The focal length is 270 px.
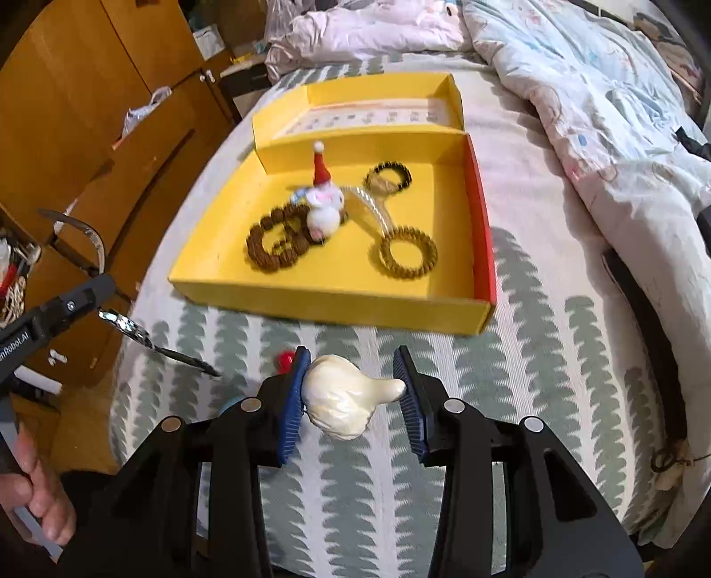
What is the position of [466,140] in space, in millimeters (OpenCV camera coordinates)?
(145, -183, 289)

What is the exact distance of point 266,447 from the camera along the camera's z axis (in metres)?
0.062

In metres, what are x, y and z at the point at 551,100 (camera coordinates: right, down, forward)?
(0.337, -0.312, 0.288)

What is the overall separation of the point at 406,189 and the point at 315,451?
30.7 centimetres

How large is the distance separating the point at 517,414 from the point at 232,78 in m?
1.815

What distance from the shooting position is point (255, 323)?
28.9 centimetres

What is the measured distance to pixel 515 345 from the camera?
209mm

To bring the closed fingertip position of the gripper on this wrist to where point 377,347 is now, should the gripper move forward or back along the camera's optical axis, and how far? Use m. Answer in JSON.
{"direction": "forward", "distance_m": 0.107}

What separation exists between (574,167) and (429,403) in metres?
0.393

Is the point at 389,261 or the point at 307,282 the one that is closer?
the point at 389,261

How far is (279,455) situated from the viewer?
2.43 inches

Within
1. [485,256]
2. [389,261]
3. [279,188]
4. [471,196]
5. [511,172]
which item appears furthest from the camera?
[279,188]

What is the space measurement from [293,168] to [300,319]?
258 millimetres

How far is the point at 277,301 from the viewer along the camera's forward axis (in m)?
0.240

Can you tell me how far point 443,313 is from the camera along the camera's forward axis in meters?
0.194

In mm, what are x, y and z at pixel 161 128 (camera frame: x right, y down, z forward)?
(-762, -634, 776)

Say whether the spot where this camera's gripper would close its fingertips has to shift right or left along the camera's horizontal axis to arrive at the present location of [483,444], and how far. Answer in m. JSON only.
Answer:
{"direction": "right", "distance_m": 0.033}

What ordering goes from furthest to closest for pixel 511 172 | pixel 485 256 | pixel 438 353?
1. pixel 511 172
2. pixel 438 353
3. pixel 485 256

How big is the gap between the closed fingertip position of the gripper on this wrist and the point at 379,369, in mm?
108

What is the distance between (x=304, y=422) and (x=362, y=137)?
0.352 meters

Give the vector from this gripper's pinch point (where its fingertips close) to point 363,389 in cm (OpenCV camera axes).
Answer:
(0.3, -0.1, -4.0)

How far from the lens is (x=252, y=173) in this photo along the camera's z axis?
393 mm

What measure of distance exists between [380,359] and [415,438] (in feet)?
0.522

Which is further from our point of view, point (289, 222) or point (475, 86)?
point (475, 86)

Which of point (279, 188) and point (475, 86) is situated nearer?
point (279, 188)

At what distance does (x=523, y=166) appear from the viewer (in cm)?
31.4

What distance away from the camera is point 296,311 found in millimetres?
247
